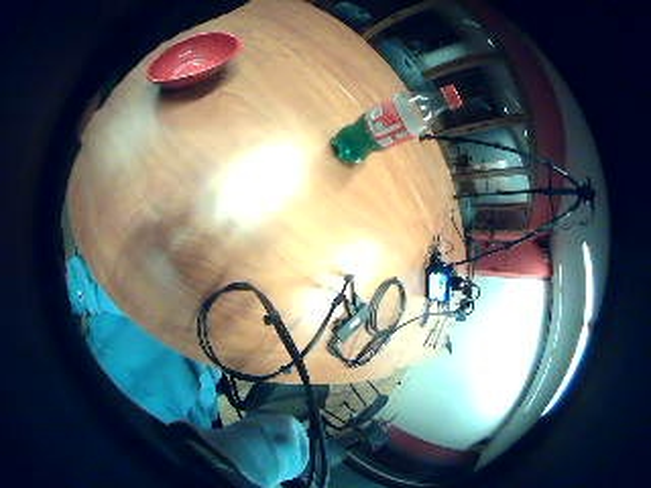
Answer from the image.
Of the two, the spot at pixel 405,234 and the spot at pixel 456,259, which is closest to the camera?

the spot at pixel 405,234

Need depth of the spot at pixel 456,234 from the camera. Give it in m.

0.858 metres

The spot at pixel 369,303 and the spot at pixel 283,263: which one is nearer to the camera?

the spot at pixel 283,263

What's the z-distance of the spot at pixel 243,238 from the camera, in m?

0.178 metres

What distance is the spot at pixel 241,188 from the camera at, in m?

0.175 metres

